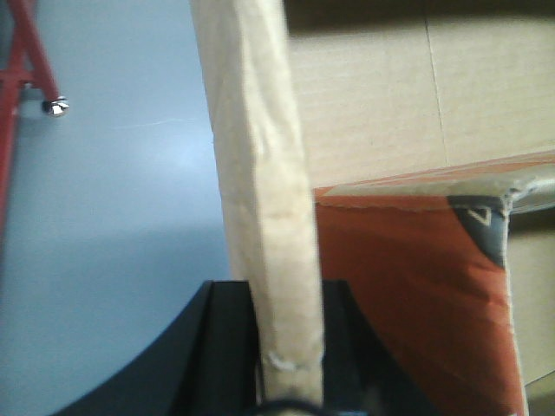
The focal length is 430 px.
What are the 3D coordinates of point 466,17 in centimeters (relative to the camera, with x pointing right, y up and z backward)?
(13.6, 11.8, -29.7)

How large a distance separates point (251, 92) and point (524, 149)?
27.6 cm

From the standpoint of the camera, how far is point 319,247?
0.835 feet

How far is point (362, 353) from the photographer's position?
0.09 m

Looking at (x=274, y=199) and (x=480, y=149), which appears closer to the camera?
(x=274, y=199)

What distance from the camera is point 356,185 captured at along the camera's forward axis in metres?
0.25

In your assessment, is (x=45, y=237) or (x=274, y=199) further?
(x=45, y=237)

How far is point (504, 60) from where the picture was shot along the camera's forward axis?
0.988ft

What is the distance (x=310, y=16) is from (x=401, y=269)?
0.18 metres

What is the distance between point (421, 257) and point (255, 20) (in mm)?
107

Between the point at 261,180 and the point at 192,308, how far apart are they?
0.109 feet

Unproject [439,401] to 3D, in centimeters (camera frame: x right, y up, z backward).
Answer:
(6.7, -8.3, -16.9)

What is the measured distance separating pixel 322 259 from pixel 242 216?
0.513ft

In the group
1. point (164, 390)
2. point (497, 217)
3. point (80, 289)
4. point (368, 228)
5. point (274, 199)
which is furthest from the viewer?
point (80, 289)

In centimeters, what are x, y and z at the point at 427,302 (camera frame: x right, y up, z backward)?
(5.9, -4.2, -16.0)

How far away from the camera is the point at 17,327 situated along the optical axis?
3.995 feet

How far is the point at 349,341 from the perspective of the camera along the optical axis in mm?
88

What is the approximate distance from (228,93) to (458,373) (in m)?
0.13

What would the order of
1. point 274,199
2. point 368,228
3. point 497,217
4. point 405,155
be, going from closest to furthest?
1. point 274,199
2. point 497,217
3. point 368,228
4. point 405,155

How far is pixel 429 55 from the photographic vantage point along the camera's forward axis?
285 millimetres

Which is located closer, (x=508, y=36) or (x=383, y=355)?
(x=383, y=355)

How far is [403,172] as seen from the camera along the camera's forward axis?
27.8 cm

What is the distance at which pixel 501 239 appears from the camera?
0.13 m
